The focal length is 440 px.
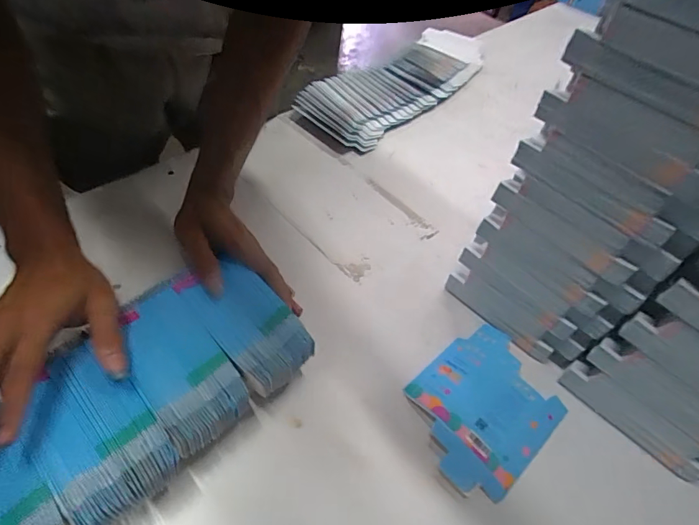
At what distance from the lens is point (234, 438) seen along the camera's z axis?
0.38 meters

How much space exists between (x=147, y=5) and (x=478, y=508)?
622 millimetres

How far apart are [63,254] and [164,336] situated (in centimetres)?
10.8

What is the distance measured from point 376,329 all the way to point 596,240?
0.735 feet

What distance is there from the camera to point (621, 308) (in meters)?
0.40

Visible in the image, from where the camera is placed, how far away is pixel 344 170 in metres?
0.65

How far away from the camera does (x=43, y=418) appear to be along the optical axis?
30.8 cm

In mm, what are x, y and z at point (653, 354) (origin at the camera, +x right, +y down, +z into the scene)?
(252, 77, 387)

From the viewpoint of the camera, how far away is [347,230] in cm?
56.9

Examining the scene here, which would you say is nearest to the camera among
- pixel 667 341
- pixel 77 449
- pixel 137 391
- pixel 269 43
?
pixel 77 449

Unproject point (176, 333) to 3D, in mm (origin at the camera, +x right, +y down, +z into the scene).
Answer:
(-155, 63, 379)

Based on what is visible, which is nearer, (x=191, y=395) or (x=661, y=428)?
(x=191, y=395)

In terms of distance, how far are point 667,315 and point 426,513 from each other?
0.823 feet

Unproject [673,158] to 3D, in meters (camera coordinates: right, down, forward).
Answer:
(0.215, -0.069, 0.310)

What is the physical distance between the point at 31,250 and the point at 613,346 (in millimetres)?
511

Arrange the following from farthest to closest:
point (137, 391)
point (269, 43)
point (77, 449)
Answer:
point (269, 43)
point (137, 391)
point (77, 449)

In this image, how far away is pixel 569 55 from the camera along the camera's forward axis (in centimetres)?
32.6

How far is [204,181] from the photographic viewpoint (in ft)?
1.49

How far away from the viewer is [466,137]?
0.74 metres

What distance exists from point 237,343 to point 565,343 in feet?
1.06

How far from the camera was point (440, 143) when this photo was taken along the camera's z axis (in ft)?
2.39

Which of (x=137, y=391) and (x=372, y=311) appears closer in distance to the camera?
(x=137, y=391)

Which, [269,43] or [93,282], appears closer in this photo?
[93,282]
